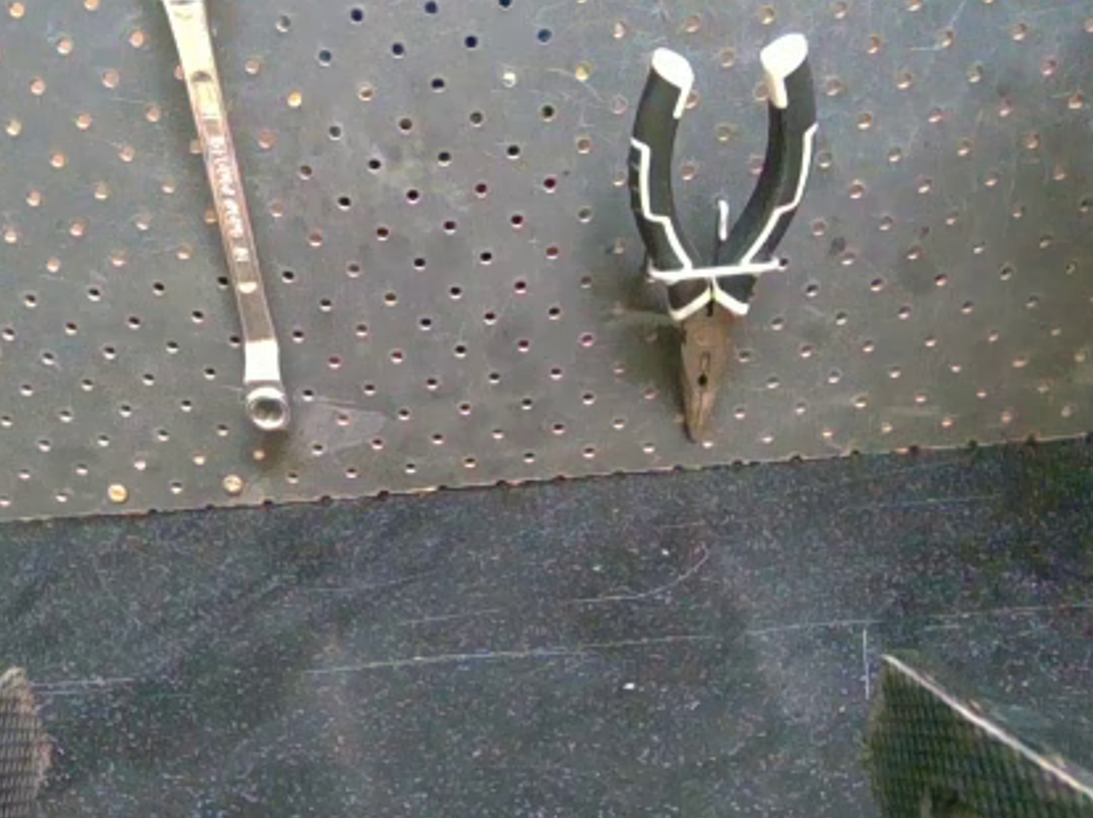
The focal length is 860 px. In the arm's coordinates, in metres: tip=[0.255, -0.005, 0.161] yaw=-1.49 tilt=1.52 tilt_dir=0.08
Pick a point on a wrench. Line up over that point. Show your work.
Wrench: at (188, 14)
Spot straight below the gripper: below the picture
Error right in the picture ≈ -0.094 m
Error up in the picture ≈ 0.242 m
Picture right, in the arm's axes = (cos(yaw), sin(yaw)) = (cos(-1.49), sin(-1.49)) = (0.081, -0.997)
Picture up, in the arm's axes = (-sin(yaw), cos(yaw)) = (0.997, 0.081)
Move = error right × picture right + error up × picture up = -0.094 × (0.081, -0.997) + 0.242 × (0.997, 0.081) = (0.234, 0.113) m
Target = tip + move = (0.255, -0.005) + (0.234, 0.113) = (0.489, 0.108) m
Distance to move = √(0.234² + 0.113²) = 0.260 m
Lined up to begin with (within 0.02 m)? 0.260 ≥ 0.02, so no
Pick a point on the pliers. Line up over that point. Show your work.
Pliers: at (708, 275)
Spot straight below the gripper: below the picture
Error right in the picture ≈ 0.084 m
Error up in the picture ≈ 0.232 m
Picture right, in the arm's axes = (cos(yaw), sin(yaw)) = (cos(-1.49), sin(-1.49)) = (0.081, -0.997)
Picture up, in the arm's axes = (-sin(yaw), cos(yaw)) = (0.997, 0.081)
Move = error right × picture right + error up × picture up = 0.084 × (0.081, -0.997) + 0.232 × (0.997, 0.081) = (0.238, -0.065) m
Target = tip + move = (0.255, -0.005) + (0.238, -0.065) = (0.493, -0.070) m
Distance to move = √(0.238² + (-0.065)²) = 0.247 m
Lined up to begin with (within 0.02 m)? 0.247 ≥ 0.02, so no
